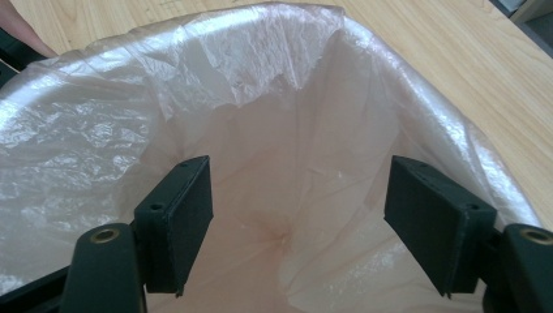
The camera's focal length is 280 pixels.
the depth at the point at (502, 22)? 0.352 m.
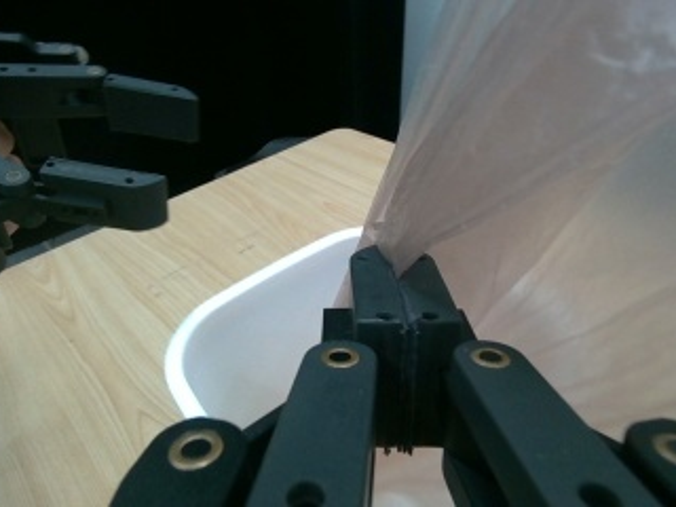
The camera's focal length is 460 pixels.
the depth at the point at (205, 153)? 1.378 m.
